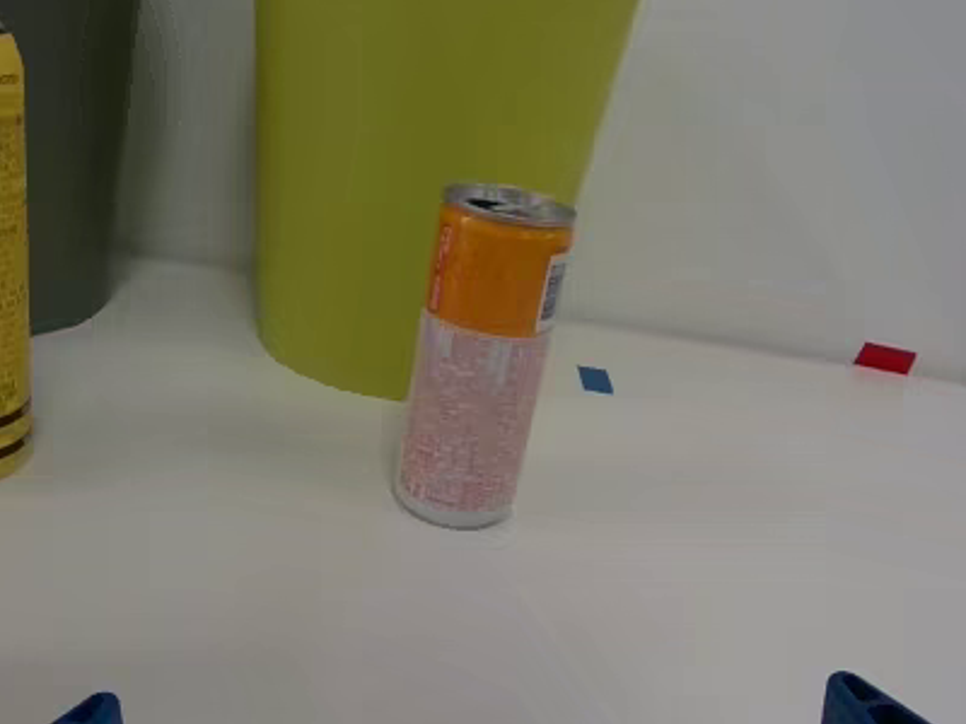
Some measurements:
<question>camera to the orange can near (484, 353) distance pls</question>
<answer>About 357 mm from the camera.</answer>
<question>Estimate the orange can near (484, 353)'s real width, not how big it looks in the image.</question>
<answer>Best guess: 51 mm.</answer>
